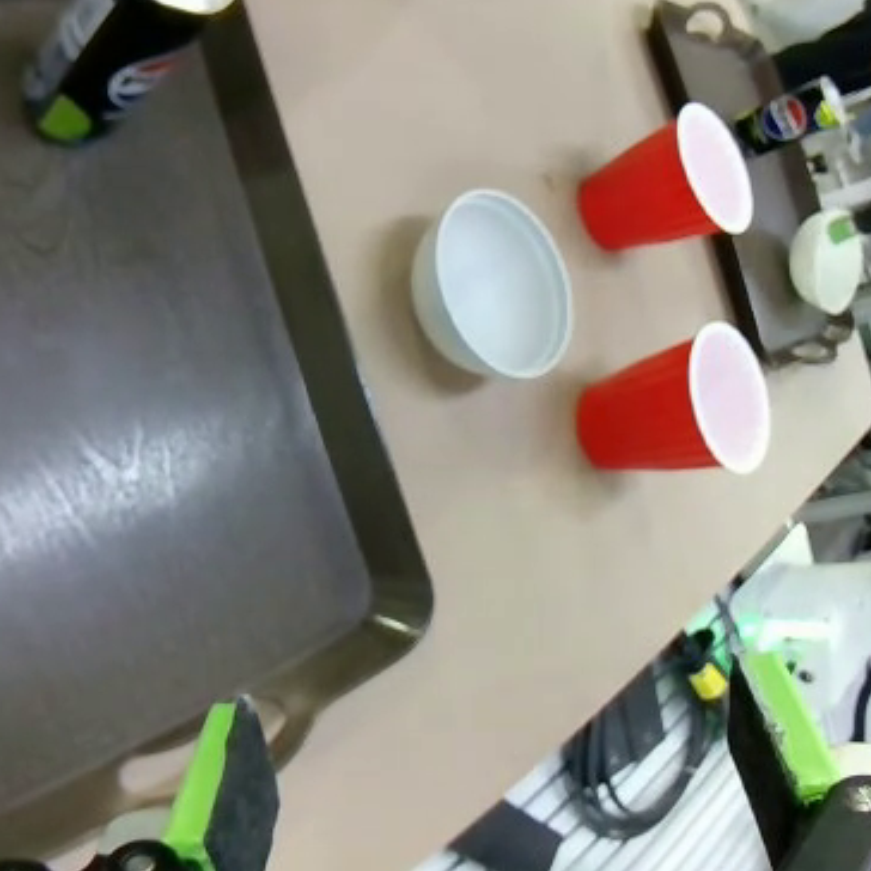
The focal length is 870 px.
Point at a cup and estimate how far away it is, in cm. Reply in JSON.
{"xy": [687, 407], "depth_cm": 51.0}
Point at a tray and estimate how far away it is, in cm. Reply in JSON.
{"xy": [77, 482], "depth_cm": 36.3}
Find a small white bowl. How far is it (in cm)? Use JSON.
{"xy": [491, 278], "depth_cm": 55.3}
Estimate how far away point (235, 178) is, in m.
0.452
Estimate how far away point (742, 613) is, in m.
1.086
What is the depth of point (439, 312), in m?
0.488
